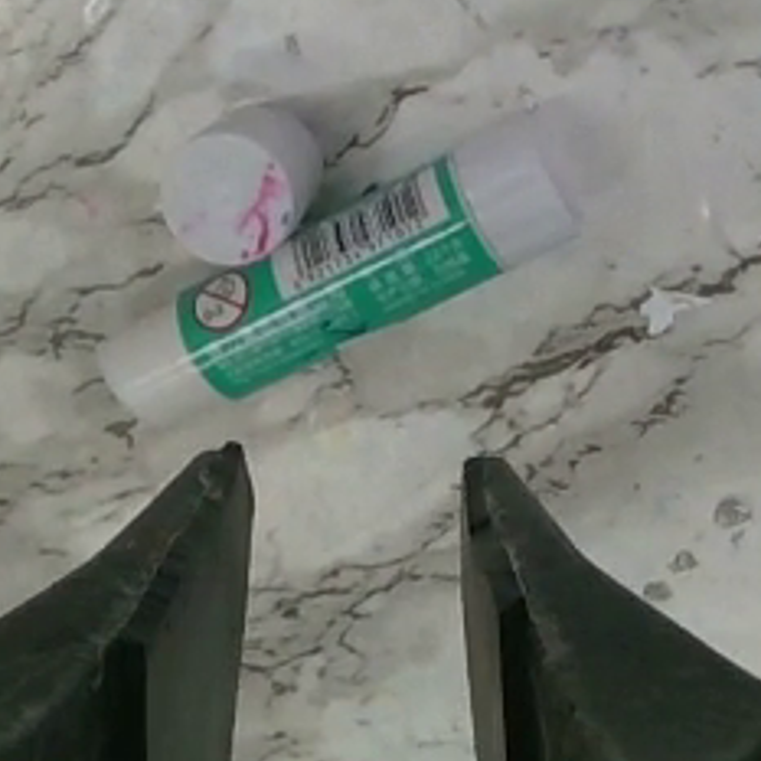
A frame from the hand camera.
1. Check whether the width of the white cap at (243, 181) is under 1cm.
no
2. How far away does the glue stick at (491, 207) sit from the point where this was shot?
roughly 18cm
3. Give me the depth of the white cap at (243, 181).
roughly 18cm
